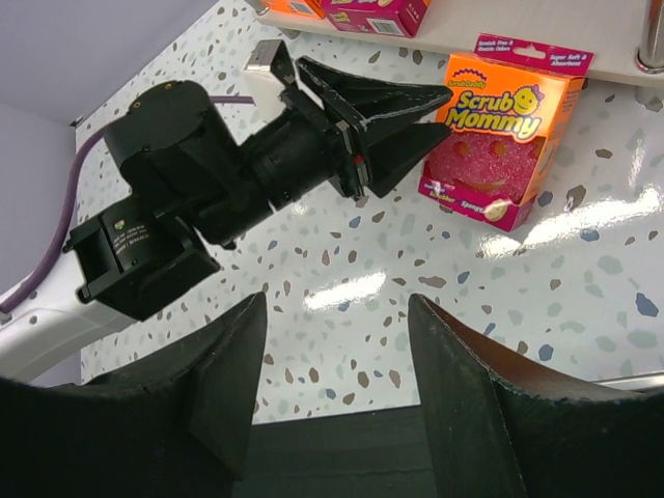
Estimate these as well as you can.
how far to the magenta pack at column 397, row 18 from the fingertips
34.8 centimeters
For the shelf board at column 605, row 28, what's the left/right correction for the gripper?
21.2 centimeters to the right
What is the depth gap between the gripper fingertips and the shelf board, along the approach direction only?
26.2 centimeters
